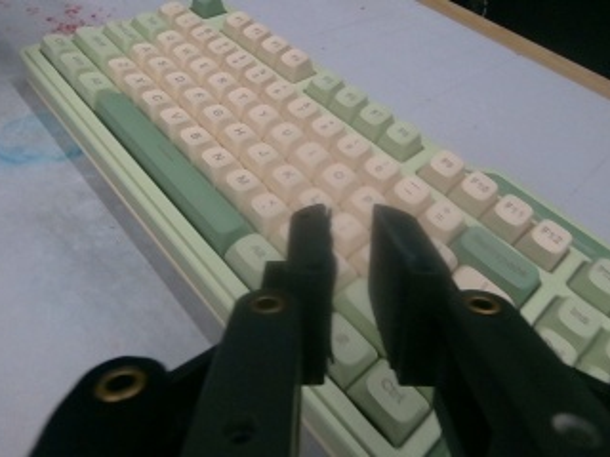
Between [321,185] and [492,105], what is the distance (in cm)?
20.0

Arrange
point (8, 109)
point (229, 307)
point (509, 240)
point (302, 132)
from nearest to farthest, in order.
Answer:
point (229, 307), point (509, 240), point (302, 132), point (8, 109)

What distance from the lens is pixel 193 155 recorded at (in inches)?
7.78

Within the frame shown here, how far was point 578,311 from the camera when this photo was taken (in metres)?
0.15

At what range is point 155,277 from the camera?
183mm

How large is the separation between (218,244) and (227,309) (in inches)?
1.08

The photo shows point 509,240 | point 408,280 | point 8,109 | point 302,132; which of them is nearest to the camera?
point 408,280

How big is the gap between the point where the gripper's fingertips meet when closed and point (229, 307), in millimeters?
65

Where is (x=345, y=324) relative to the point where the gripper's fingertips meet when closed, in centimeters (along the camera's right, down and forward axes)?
(0.3, 2.8, 3.5)

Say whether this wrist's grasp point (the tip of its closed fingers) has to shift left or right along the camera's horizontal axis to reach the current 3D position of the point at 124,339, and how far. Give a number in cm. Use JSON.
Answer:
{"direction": "left", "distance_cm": 8.2}

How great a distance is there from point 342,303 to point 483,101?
24.3cm

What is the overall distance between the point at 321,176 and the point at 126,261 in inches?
3.76

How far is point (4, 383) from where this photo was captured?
147mm

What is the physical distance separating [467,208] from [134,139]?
0.525 feet

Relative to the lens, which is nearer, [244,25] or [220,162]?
[220,162]

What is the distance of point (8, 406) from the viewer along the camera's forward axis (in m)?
0.14

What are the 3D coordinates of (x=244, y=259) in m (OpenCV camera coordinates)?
(-0.023, 0.012, 0.160)

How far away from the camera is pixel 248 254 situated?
0.532 feet

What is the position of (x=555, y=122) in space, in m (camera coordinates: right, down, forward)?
(0.194, -0.082, 0.314)

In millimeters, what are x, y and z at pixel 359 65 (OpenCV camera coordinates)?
(44, -131, 332)

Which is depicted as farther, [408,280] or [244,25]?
[244,25]

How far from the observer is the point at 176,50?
9.83 inches

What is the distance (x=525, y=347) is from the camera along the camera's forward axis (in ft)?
0.20

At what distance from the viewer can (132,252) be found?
0.19 m

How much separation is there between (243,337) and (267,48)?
8.99 inches

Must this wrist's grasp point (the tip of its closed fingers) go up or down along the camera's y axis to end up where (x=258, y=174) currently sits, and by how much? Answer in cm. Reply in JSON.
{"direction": "up", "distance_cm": 3.2}

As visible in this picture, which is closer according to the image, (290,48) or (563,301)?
(563,301)
